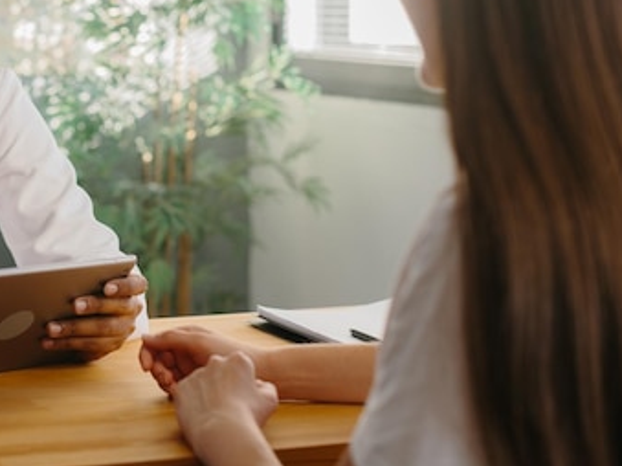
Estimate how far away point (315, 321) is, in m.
1.948
